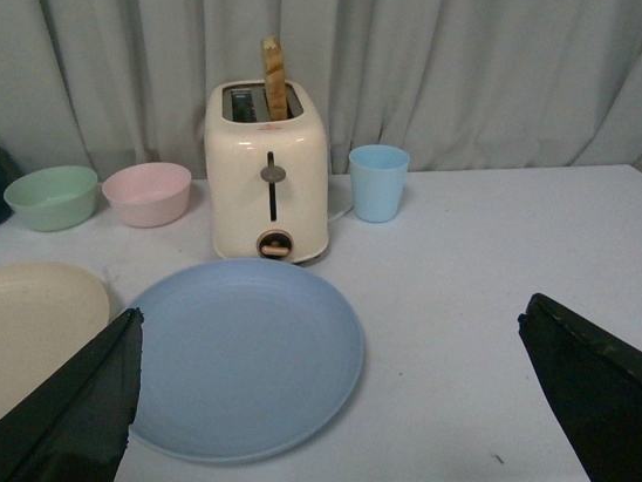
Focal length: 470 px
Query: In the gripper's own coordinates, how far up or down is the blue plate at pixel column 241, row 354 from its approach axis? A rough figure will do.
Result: 26 cm down
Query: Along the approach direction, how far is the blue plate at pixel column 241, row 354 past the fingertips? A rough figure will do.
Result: ~22 cm
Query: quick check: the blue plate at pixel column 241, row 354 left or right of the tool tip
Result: left
